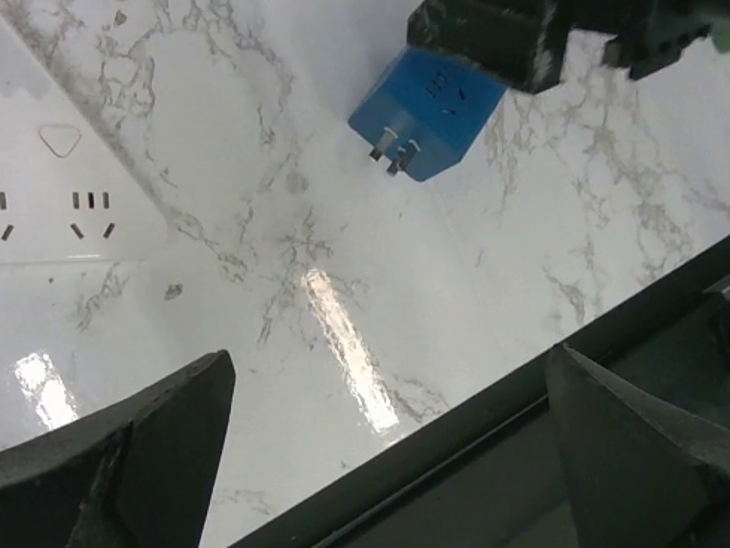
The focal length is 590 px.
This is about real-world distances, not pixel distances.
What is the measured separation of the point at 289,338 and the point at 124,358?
8.8 cm

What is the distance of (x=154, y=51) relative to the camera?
32.7 cm

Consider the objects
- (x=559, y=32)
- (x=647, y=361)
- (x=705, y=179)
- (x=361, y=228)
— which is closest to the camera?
(x=559, y=32)

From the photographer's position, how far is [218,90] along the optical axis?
33.6 cm

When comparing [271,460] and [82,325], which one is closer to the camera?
[82,325]

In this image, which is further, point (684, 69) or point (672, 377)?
point (684, 69)

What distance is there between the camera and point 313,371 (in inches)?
13.46

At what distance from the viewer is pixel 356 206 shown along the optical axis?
14.10 inches

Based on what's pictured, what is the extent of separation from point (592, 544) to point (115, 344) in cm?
26.4

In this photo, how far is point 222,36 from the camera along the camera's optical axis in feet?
1.11

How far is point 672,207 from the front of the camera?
44.3 cm

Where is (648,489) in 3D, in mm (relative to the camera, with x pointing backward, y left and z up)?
(-87, -44, -33)

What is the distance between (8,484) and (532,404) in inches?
14.40

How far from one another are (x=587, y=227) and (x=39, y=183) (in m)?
0.34

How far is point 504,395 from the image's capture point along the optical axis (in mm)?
385

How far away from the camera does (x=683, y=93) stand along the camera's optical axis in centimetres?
45.6

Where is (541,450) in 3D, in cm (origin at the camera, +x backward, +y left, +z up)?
(-38.5, -11.9, -11.9)

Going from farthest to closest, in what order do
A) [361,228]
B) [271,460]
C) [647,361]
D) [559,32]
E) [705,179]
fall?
1. [705,179]
2. [647,361]
3. [361,228]
4. [271,460]
5. [559,32]

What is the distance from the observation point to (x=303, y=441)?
33.7 centimetres

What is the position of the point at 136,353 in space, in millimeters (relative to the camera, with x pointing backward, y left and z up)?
(-312, 120, -42)

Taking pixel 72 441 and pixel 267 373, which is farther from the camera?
pixel 267 373

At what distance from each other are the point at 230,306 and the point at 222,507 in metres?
0.11

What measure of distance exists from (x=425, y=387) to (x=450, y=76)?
0.607ft
